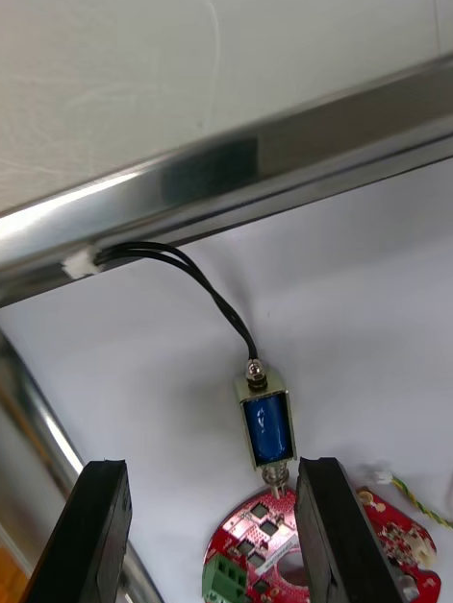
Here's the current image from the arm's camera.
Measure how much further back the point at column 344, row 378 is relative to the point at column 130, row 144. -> 28 mm
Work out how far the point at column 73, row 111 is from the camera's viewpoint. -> 100 mm
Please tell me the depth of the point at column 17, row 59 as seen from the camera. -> 95 mm
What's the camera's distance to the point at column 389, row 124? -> 77 mm
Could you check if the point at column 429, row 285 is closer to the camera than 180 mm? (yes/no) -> Yes
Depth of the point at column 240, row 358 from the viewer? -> 126 mm
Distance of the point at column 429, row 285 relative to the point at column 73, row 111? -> 118 mm
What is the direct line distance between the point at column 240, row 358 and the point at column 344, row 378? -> 37 mm
